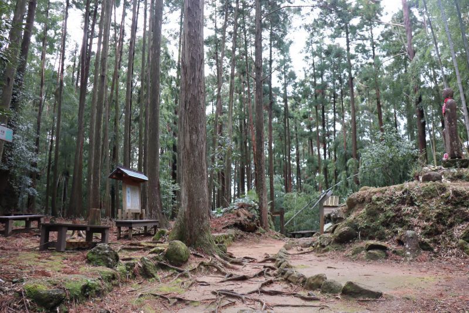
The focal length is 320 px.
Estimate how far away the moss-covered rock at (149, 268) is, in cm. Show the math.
Opposite edges: (147, 257), (147, 278)
Real span ≈ 34.1 cm
Apparent span = 278 - 257 = 21 px
Depth = focal length * real span / apparent span = 320 * 34.1 / 21 = 519.6 cm
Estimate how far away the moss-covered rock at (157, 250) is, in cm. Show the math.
Opposite edges: (149, 250), (165, 250)
Real span ≈ 31.3 cm
Apparent span = 165 - 149 = 16 px
Depth = focal length * real span / apparent span = 320 * 31.3 / 16 = 626.0 cm
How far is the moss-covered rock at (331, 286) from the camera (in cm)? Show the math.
Opposite edges: (321, 285), (342, 288)
Real span ≈ 30.5 cm
Apparent span = sqrt((342 - 321)^2 + (288 - 285)^2) = 21 px
Depth = focal length * real span / apparent span = 320 * 30.5 / 21 = 464.8 cm
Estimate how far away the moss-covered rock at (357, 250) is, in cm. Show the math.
Opposite edges: (351, 252), (364, 248)
Real span ≈ 32.4 cm
Apparent span = sqrt((364 - 351)^2 + (252 - 248)^2) = 14 px
Depth = focal length * real span / apparent span = 320 * 32.4 / 14 = 740.6 cm
